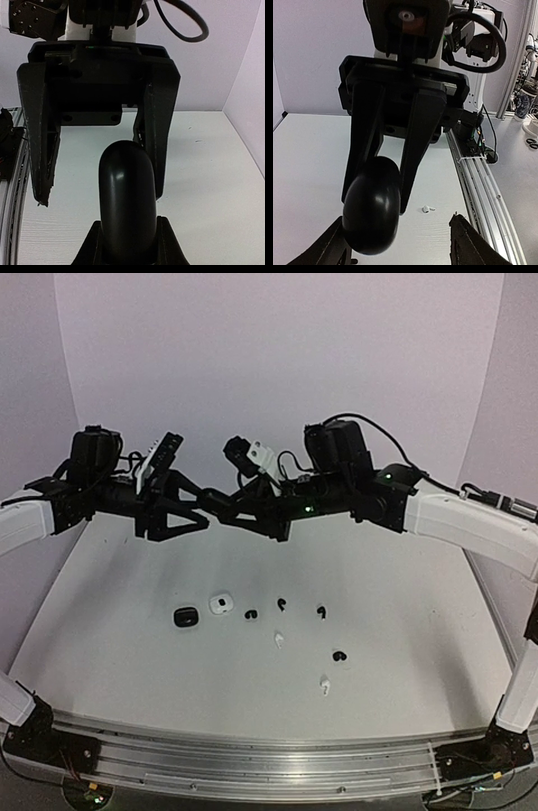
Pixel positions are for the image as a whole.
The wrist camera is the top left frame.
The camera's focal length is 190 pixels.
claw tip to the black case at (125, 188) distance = 4.0 cm
